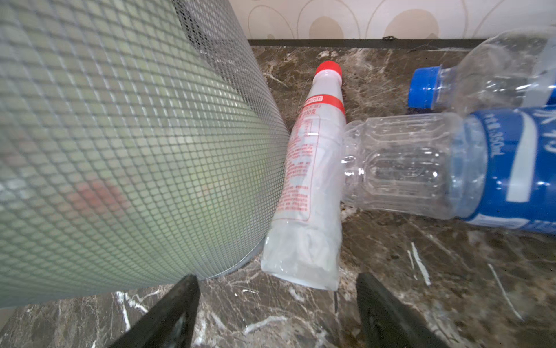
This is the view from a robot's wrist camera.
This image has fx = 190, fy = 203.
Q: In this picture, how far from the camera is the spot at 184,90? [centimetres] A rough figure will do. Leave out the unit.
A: 8
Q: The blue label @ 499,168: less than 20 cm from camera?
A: Yes.
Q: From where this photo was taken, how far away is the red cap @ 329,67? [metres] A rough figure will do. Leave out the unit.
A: 0.20
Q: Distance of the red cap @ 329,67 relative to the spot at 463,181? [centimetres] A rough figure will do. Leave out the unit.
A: 15
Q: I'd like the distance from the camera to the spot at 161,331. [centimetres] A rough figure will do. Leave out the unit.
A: 7
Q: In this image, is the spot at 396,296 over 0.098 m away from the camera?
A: Yes.
